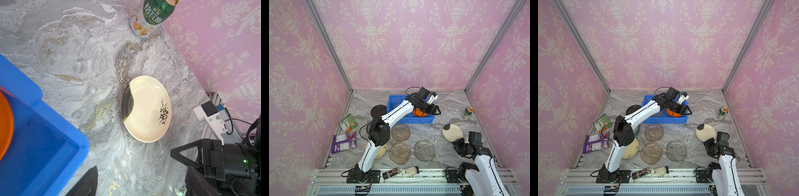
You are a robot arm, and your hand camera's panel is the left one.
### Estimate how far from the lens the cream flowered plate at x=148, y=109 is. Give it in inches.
13 inches

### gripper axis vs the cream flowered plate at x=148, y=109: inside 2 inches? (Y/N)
N

